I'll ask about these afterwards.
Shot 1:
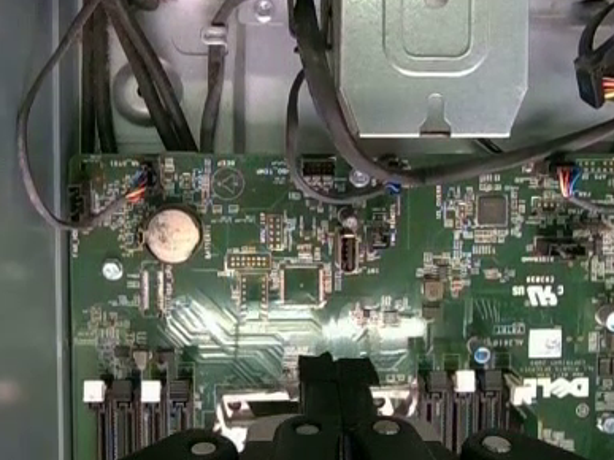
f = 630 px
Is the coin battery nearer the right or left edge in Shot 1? left
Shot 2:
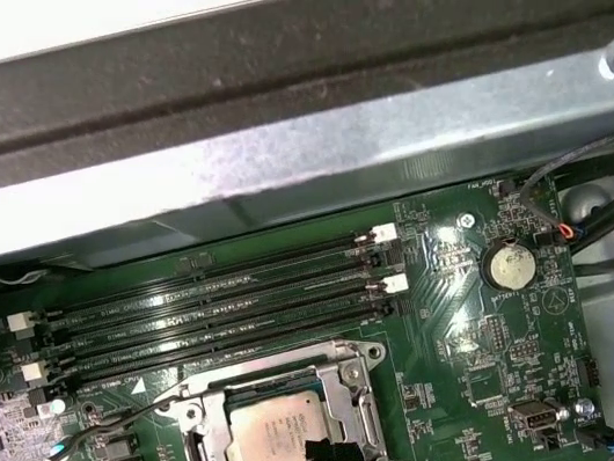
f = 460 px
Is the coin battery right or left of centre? right
